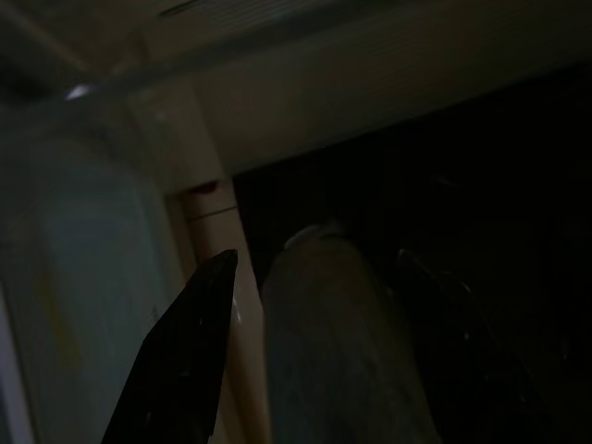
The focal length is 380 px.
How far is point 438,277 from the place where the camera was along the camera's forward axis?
0.09 meters

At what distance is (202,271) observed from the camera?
93 mm

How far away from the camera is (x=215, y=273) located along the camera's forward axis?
0.301ft
